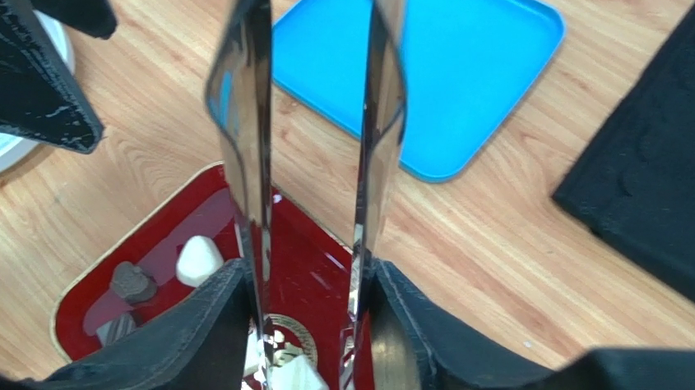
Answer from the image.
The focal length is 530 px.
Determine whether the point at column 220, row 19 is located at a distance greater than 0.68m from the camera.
no

